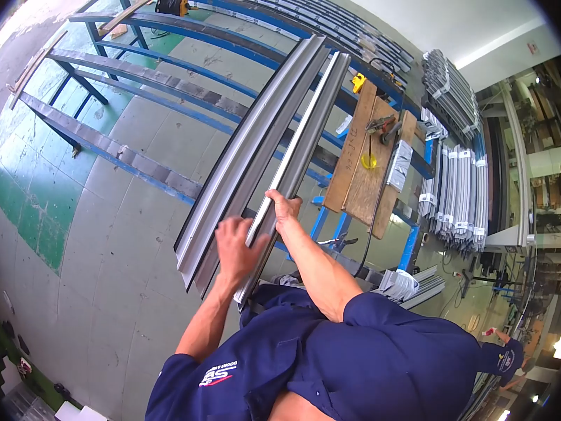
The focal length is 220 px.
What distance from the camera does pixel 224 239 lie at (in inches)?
19.23

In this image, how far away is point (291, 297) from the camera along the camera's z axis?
521 millimetres

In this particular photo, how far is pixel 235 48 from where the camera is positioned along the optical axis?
26.65 inches

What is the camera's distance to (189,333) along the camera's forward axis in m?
0.387

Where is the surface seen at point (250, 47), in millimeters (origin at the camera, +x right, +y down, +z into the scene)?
(-113, -641, 666)

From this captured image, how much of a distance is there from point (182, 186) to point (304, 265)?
0.409m

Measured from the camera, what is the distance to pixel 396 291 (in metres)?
0.726

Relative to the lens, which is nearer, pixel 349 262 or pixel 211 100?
pixel 211 100

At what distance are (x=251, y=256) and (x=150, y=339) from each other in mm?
1379

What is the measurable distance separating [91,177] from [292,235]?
5.213 ft

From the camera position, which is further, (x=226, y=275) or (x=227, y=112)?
(x=227, y=112)

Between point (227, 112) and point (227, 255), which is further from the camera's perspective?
point (227, 112)

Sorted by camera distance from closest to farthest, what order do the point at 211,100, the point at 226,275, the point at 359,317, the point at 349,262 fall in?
1. the point at 359,317
2. the point at 226,275
3. the point at 211,100
4. the point at 349,262

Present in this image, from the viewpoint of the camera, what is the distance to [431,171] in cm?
84.6

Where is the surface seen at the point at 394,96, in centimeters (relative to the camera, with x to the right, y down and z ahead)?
(59.5, -58.6, 88.6)

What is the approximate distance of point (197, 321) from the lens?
15.93 inches

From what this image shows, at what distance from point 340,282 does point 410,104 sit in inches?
39.70

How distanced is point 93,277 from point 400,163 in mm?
1993

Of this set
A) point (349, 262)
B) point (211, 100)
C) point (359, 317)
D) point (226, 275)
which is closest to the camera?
point (359, 317)

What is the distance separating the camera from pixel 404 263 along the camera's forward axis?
2.636 ft

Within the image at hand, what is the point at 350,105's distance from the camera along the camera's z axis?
0.800m

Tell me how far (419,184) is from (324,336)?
7.051 ft

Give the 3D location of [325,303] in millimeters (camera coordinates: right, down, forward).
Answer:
(91, 184, 394)
